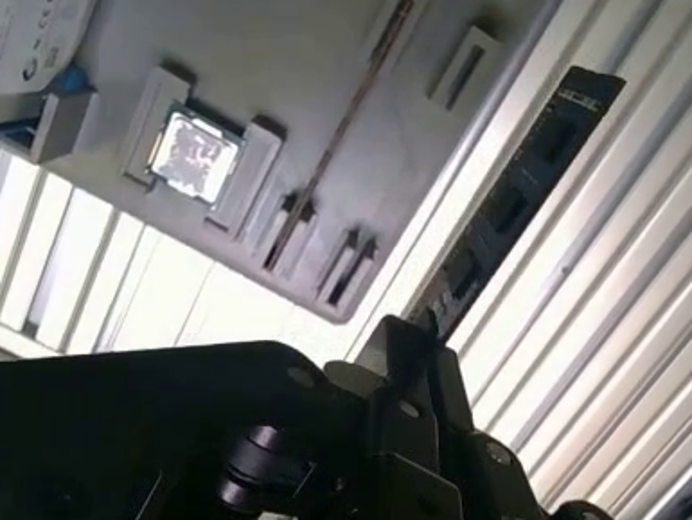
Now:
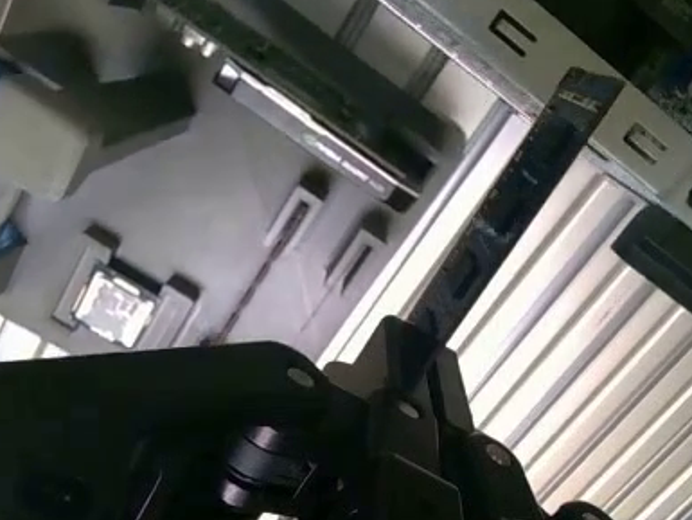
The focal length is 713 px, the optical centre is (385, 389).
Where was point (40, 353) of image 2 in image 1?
[111, 231]
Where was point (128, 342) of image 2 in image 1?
[210, 197]
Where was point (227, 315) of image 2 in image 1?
[316, 161]
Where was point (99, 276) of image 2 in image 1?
[177, 117]
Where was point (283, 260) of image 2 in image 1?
[381, 79]
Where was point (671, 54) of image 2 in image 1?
out of view
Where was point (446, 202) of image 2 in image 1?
[560, 2]
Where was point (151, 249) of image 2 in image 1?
[232, 84]
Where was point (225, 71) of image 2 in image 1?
out of view
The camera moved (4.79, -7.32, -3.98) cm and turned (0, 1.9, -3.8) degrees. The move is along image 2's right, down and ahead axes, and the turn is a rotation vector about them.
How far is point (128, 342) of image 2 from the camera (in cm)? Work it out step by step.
In image 1: (210, 197)
Lens distortion: small
With the camera's turn undone = (210, 197) rotated by (0, -1.9, 3.8) degrees = (198, 183)
Disparity in y = 183 - 342 = -159 px
Pixels from centre = 183 - 389 = -206 px
Depth = (focal length · move down - pixels from centre · move ahead) / disparity = (713 · (-7.32) - (-206) · (-3.98)) / (-159) = (-5219.16 - 819.88) / (-159) = -6039.04 / (-159) = 38.0 cm
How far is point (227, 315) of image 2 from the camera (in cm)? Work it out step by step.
In image 1: (316, 161)
Lens distortion: small
With the camera's turn undone = (316, 161) rotated by (0, -1.9, 3.8) degrees = (307, 155)
Disparity in y = 155 - 315 = -160 px
Pixels from centre = 155 - 389 = -234 px
Depth = (focal length · move down - pixels from centre · move ahead) / disparity = (713 · (-7.32) - (-234) · (-3.98)) / (-160) = (-5219.16 - 931.32) / (-160) = -6150.48 / (-160) = 38.4 cm
